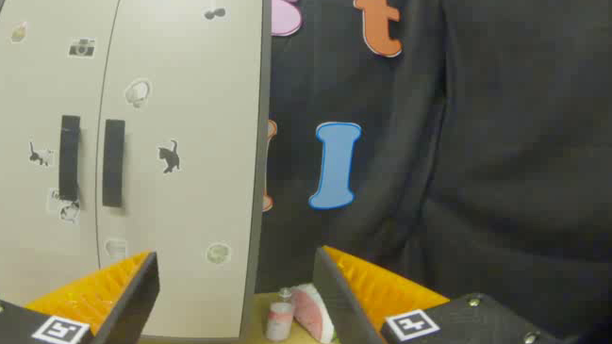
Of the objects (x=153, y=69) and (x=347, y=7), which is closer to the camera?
(x=153, y=69)

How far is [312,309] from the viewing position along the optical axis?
755 millimetres

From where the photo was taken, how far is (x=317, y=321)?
0.725 metres

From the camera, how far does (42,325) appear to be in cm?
5.6

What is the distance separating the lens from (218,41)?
0.430m

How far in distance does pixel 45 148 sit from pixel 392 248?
115.4 cm

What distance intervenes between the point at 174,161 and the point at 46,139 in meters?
0.221

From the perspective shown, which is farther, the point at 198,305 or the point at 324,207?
the point at 324,207

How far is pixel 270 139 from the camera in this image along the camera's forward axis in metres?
0.888

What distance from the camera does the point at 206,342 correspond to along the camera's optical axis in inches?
20.00

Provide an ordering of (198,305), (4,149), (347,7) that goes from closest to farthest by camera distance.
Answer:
(4,149) < (198,305) < (347,7)

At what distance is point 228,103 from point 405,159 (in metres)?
0.752

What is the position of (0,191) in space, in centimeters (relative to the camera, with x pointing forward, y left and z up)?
(31.2, 49.7, -6.9)

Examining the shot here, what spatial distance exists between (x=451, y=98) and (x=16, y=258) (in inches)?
53.07

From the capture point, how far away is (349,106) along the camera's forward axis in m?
0.949

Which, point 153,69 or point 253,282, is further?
point 253,282

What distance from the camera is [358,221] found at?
104.1 centimetres

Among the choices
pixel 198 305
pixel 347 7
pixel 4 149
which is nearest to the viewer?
pixel 4 149

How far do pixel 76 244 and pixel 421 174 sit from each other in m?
1.056

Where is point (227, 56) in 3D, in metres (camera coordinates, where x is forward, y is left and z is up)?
(0.439, 0.121, 0.211)

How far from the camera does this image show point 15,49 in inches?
11.17

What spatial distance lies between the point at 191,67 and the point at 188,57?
0.76 inches

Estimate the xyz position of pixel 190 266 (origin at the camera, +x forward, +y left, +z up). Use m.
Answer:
(0.464, 0.183, -0.188)
